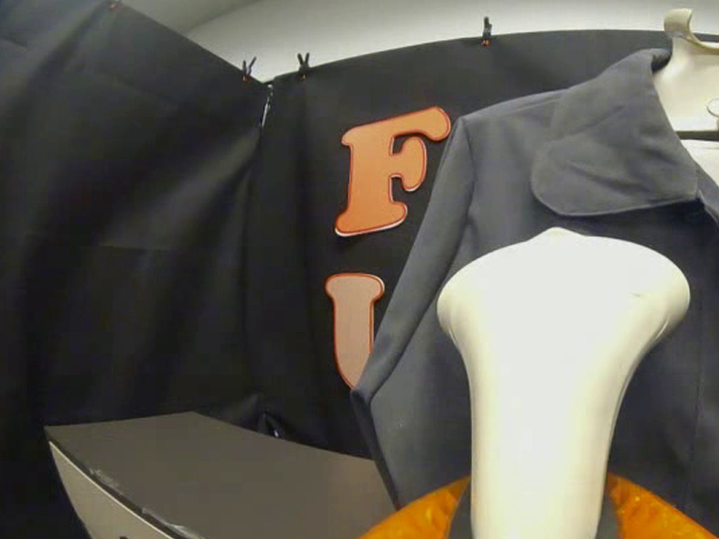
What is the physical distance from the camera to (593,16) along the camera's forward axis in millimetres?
1230

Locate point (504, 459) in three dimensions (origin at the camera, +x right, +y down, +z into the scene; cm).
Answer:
(3.6, 6.0, 10.5)

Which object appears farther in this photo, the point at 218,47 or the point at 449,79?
the point at 218,47

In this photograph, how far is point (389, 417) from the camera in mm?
211

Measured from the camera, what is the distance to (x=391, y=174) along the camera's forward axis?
1.04 meters

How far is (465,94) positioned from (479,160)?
0.85 meters

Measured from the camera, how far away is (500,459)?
0.11 meters

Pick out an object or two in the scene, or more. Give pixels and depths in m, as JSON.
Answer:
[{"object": "steamer handle", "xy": [534, 493], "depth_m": 0.093}]

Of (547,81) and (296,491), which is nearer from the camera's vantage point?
(296,491)

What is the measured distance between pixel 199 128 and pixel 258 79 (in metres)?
0.33

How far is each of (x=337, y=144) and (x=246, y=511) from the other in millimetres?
1009

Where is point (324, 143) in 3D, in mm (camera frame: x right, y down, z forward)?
(-117, -389, 1174)

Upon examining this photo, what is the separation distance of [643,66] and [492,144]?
119 millimetres

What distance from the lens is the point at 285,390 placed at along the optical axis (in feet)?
3.71

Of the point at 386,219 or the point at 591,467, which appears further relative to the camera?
the point at 386,219

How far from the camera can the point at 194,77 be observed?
1085 millimetres

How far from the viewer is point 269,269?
118.1 centimetres

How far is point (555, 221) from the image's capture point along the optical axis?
210mm
